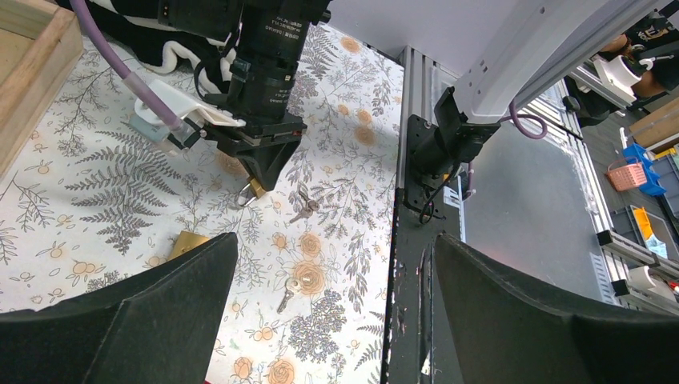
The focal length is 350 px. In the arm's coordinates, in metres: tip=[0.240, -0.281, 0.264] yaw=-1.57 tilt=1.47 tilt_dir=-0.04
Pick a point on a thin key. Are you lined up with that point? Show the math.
Thin key: pixel (305, 214)
Spot straight below the gripper: (234, 342)
Gap right in the picture ≈ 0.061 m
Gap up in the picture ≈ 0.160 m
Picture right, in the arm's axes = (cos(yaw), sin(yaw)) = (cos(-1.57), sin(-1.57)) = (0.001, -1.000)
Picture up, in the arm's axes = (-sin(yaw), cos(yaw)) = (1.000, 0.001)
Move = gap right × picture right + gap up × picture up = 0.061 × (0.001, -1.000) + 0.160 × (1.000, 0.001) = (0.160, -0.061) m
Target = tip + move = (0.240, -0.281) + (0.160, -0.061) = (0.400, -0.342) m
Length of the move = √(0.160² + (-0.061)²) = 0.171 m
Lined up (within 0.02 m)? 0.171 ≥ 0.02, so no
